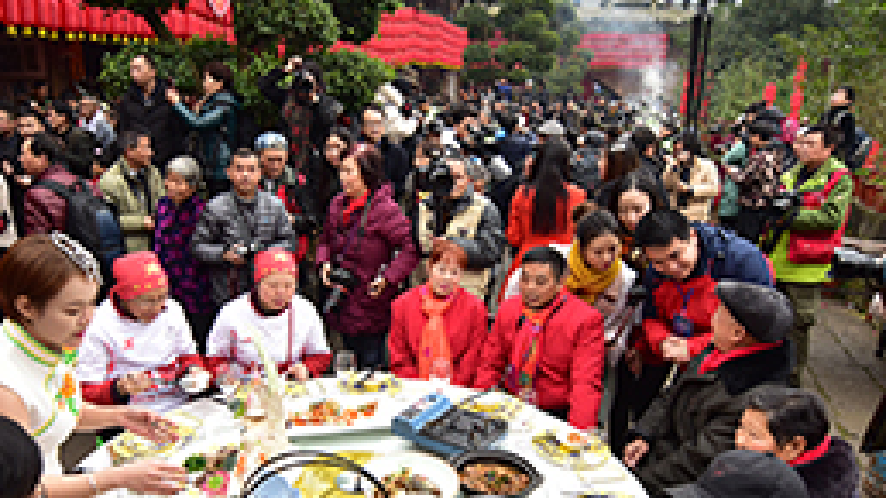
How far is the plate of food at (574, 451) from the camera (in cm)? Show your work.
Opposite edges: (531, 442), (608, 455)
Real size ≈ 35.1 cm
Apparent size = √((608 − 531)² + (455 − 442)²) = 78 px
Focal length ≈ 660 px
Depth = focal length × real size / apparent size = 660 × 35.1 / 78 = 297.0 cm
